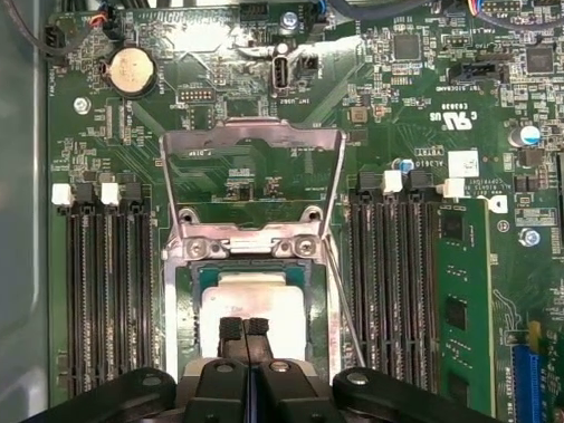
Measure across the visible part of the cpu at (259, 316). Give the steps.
True size ~ 4.4 cm
Opposite edges: (199, 316), (305, 316)
Size in the image = 305 - 199 = 106 px
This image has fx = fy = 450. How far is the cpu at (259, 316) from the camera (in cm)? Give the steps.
Depth = focal length * true size / size in the image = 450 * 4.4 / 106 = 18.7 cm
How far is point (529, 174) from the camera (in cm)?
19.1
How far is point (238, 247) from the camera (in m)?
0.189
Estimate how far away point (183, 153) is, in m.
0.194
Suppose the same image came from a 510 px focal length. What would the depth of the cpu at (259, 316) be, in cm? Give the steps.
Depth = focal length * true size / size in the image = 510 * 4.4 / 106 = 21.2 cm
